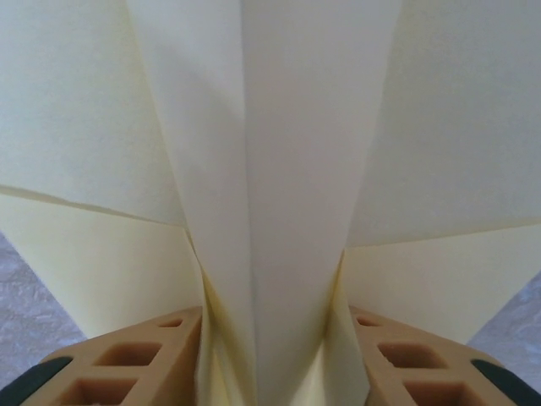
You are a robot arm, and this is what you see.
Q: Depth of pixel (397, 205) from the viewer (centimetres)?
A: 8.7 cm
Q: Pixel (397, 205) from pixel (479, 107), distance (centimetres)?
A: 3.1 cm
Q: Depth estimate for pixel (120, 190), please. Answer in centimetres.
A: 9.1 cm
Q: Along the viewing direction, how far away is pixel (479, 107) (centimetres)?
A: 8.2 cm
